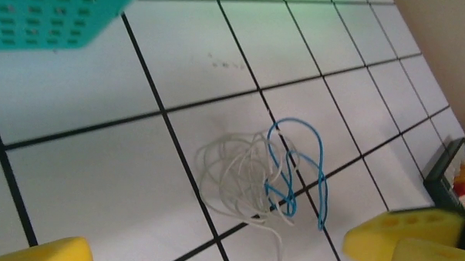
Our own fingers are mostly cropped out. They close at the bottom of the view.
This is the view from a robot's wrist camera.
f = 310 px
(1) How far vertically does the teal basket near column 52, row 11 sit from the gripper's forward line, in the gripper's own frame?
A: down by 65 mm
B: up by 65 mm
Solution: B
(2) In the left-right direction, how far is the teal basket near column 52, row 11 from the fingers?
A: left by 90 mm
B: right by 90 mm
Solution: A
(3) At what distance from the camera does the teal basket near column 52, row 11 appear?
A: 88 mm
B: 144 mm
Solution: B
